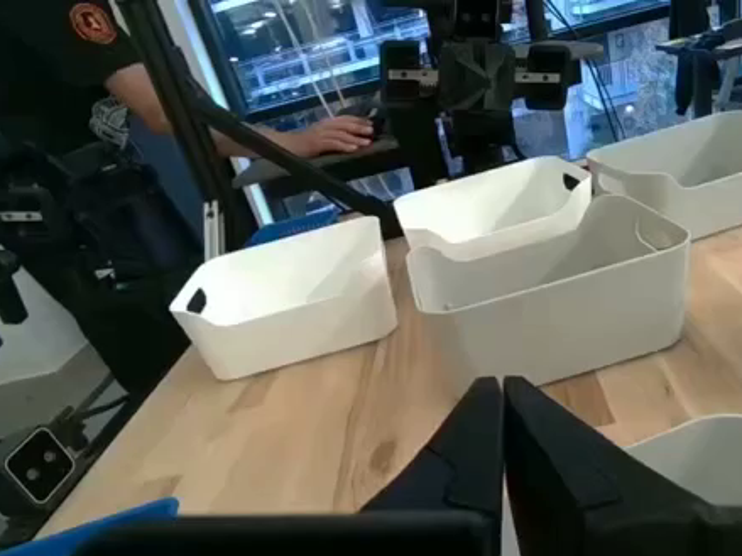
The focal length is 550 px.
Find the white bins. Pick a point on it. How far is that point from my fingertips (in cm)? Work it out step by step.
Where the fingertips would meet: at (505, 396), depth ≈ 10.9 cm
White bins: at (289, 291), depth ≈ 59.2 cm
Ahead = object depth - fingertip depth = 59.2 - 10.9 = 48.3 cm
Right of the fingertips ≈ -18.6 cm
Down from the fingertips ≈ -3.1 cm
Distance = √(ahead² + right² + down²) = √(48.3² + (-18.6)² + (-3.1)²) = 51.9 cm
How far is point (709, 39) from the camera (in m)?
2.344
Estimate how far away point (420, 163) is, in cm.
109.9
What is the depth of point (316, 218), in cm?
74.5
